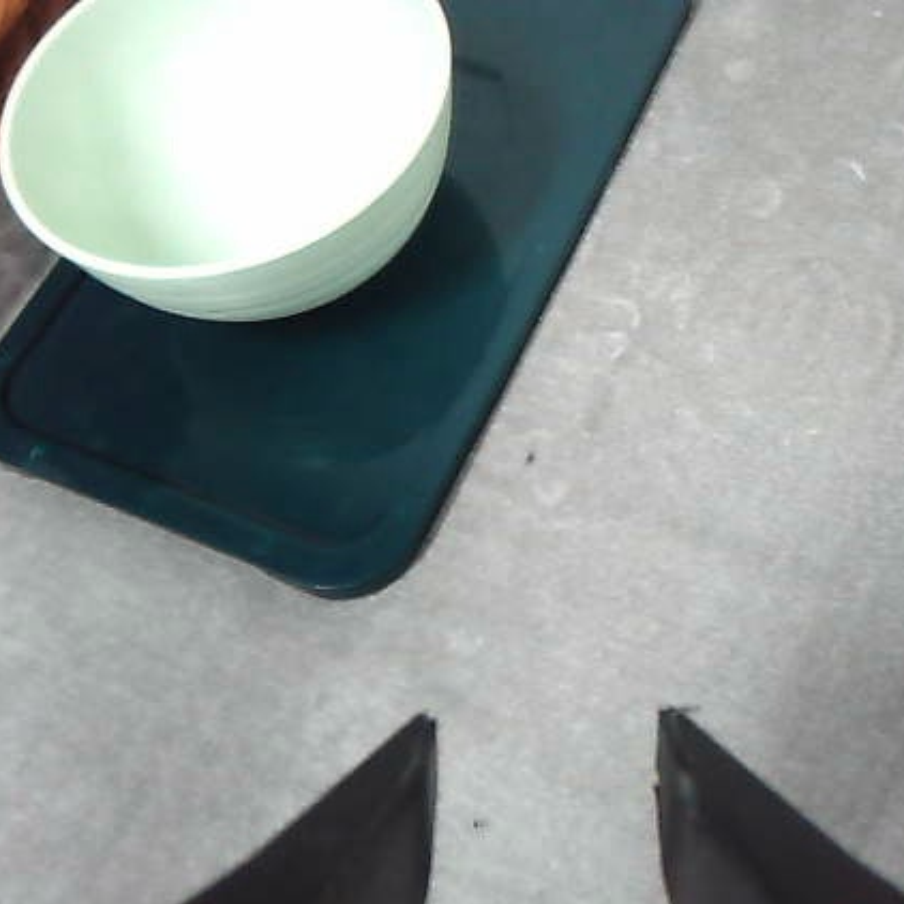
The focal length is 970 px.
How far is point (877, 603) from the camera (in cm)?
26.4
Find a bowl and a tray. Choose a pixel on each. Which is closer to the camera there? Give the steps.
Bowl: pixel (232, 159), depth ~ 33.4 cm
Tray: pixel (303, 440), depth ~ 29.9 cm
Depths: 29.9 < 33.4
Closer to the camera: tray
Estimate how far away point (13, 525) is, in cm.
30.4
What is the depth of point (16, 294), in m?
0.340
